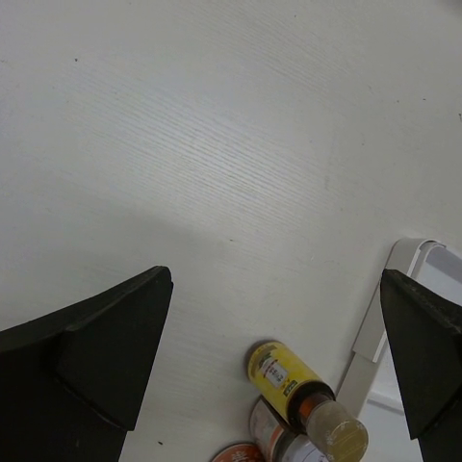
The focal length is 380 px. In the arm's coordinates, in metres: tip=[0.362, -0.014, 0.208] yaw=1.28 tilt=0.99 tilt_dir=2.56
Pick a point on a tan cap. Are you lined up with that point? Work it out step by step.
Tan cap: at (340, 437)
Going straight down, the gripper lands at: (193, 263)
Error right in the picture ≈ 0.057 m
Error up in the picture ≈ -0.094 m
Picture right, in the arm's axes = (cos(yaw), sin(yaw)) = (cos(1.28), sin(1.28)) = (0.287, 0.958)
Picture up, in the arm's axes = (-sin(yaw), cos(yaw)) = (-0.958, 0.287)
Move = error right × picture right + error up × picture up = 0.057 × (0.287, 0.958) + (-0.094) × (-0.958, 0.287) = (0.106, 0.028) m
Target = tip + move = (0.362, -0.014) + (0.106, 0.028) = (0.468, 0.014) m
Distance to move = √(0.106² + 0.028²) = 0.110 m
Lined up (within 0.02 m)? 0.110 ≥ 0.02, so no
